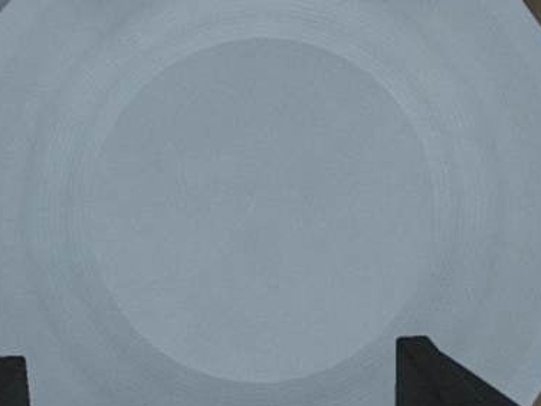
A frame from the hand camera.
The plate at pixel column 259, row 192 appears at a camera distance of twenty-one centimetres.
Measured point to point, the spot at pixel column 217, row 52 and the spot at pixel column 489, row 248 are thirteen centimetres apart.
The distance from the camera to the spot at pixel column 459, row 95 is twenty-one centimetres.
